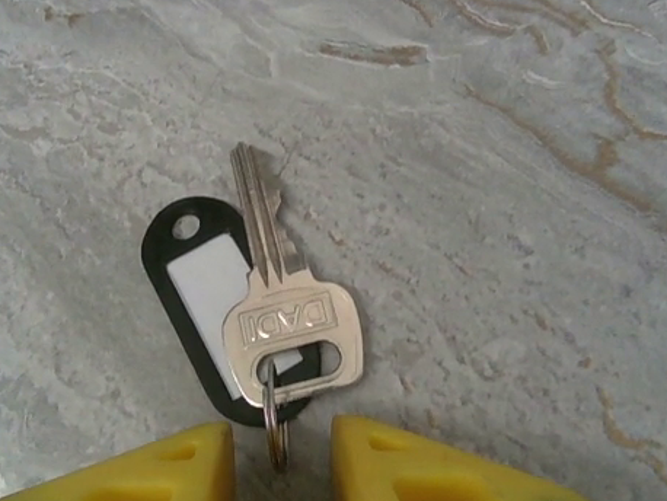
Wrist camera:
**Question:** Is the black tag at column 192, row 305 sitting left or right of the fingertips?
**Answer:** I'd say left.

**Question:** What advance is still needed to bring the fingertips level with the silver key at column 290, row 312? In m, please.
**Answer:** 0.021 meters along the approach axis.

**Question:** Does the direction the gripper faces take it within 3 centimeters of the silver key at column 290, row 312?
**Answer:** Yes.

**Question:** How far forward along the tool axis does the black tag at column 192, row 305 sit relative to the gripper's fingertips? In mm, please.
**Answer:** Around 24 millimeters to go.

